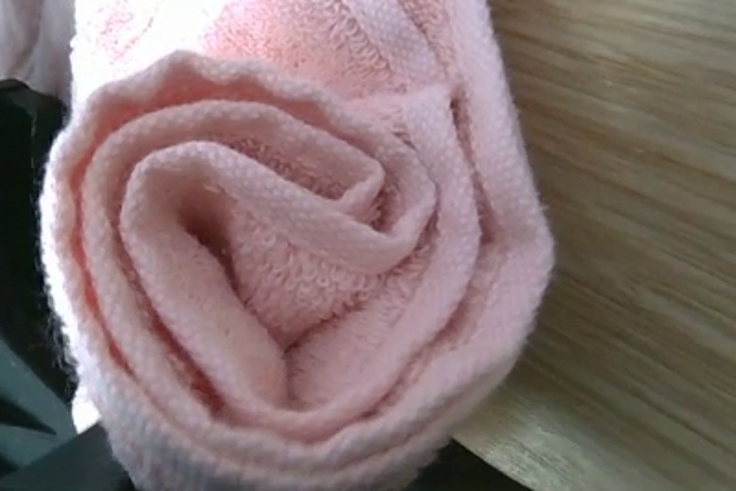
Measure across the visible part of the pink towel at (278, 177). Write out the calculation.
Real size ≈ 6.5 cm
Edge pixels: (43, 247), (512, 108)
Size in pixels = √((512 − 43)² + (247 − 108)²) = 489 px
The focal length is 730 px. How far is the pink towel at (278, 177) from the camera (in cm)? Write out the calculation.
Distance from the camera = focal length × real size / size in pixels = 730 × 6.5 / 489 = 9.7 cm
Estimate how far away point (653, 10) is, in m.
0.090
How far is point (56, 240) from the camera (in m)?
0.089
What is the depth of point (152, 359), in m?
0.084
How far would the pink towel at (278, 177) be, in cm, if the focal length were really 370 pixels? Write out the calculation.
Distance from the camera = focal length × real size / size in pixels = 370 × 6.5 / 489 = 4.9 cm
